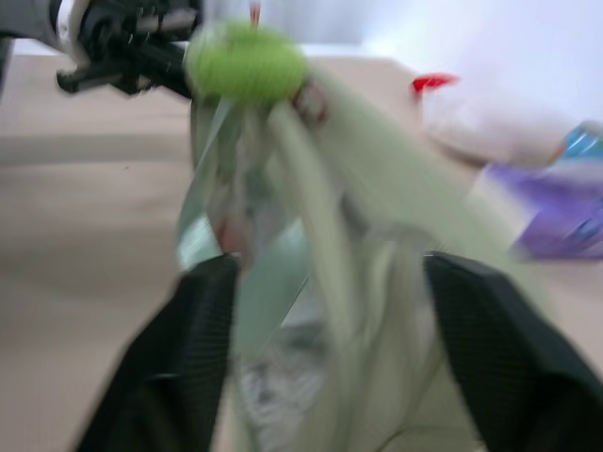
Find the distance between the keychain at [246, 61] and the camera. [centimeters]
The depth is 15.9 centimeters.
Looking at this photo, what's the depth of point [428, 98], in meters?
About 0.538 meters.
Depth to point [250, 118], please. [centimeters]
Looks like 16.6 centimeters.
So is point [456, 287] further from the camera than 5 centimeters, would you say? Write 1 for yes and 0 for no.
1
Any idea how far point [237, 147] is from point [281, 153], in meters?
approx 0.038 meters
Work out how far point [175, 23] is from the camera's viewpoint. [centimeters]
I'd estimate 26.3 centimeters.
